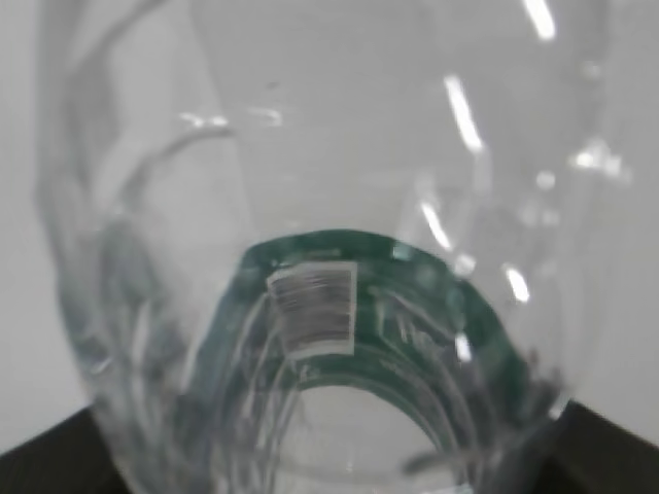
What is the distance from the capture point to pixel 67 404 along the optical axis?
0.33 meters

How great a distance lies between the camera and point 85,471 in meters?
0.06

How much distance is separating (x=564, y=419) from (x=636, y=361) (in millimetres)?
195

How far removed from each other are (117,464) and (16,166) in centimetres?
31.1

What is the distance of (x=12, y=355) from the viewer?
29.1 centimetres

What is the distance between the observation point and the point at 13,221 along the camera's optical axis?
1.006 ft

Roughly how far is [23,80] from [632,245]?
0.38m

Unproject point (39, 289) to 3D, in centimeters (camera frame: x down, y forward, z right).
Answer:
(3.9, 32.3, -18.5)

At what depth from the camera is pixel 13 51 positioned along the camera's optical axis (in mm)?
325

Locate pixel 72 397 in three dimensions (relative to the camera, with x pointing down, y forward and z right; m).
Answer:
(0.113, 0.341, -0.173)

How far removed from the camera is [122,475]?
0.06 m

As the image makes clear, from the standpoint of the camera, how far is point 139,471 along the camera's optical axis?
2.76 inches

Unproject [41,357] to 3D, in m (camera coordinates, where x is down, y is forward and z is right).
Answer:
(0.080, 0.315, -0.179)

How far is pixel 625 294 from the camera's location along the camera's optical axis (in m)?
0.25

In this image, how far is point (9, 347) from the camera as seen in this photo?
0.29 metres

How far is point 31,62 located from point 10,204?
10.4 centimetres

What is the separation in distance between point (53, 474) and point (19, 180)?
1.007ft
